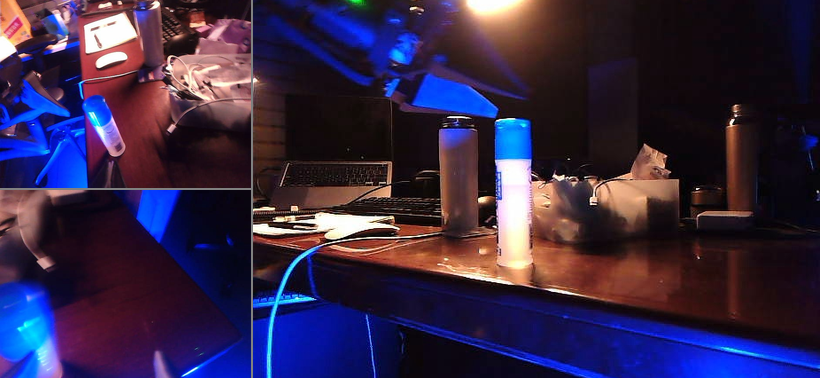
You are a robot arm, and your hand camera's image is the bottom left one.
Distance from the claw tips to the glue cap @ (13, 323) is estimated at 2.5 in.
